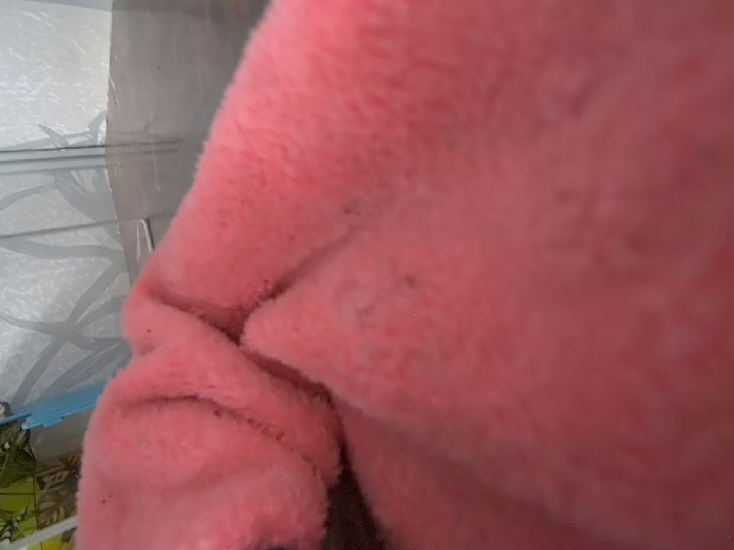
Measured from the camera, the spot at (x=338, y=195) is 6 cm away.
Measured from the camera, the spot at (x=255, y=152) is 6 cm away.
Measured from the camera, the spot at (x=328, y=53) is 5 cm away.
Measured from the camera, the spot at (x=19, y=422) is 52 cm away.
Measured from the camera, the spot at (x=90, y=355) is 66 cm away.
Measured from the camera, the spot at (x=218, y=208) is 7 cm away.
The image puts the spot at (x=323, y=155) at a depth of 6 cm.
